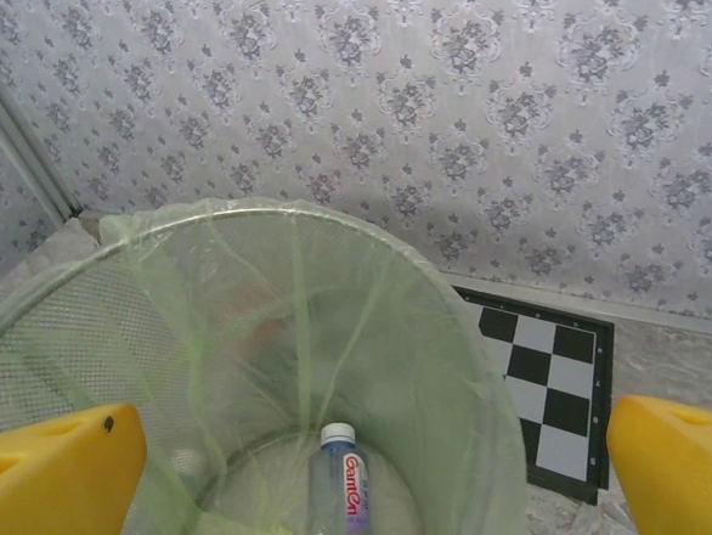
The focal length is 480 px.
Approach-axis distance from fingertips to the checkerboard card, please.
12.8 in
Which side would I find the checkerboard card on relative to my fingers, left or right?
right
